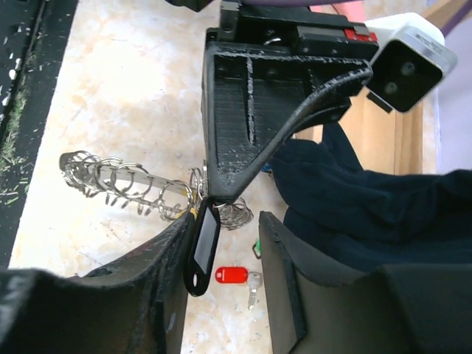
<question>Robot, how far are your fingertips from the red tag located at (226, 274) in centimeters? Round it. Use a full sentence.</question>
<answer>Measured at the fingertips, my distance to the red tag located at (226, 274) is 27 centimetres.</answer>
<question>Current distance from fingertips to the silver key in centimeters? Round it. Use a full sentence.</question>
<answer>The distance from the fingertips to the silver key is 29 centimetres.</answer>
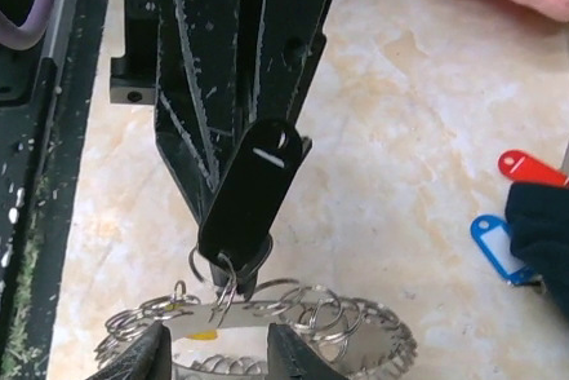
<question>Robot, how far are your fingertips from the blue tag in centimeters? Round it. Use a full sentence.</question>
<answer>Measured at the fingertips, my distance to the blue tag is 24 centimetres.</answer>
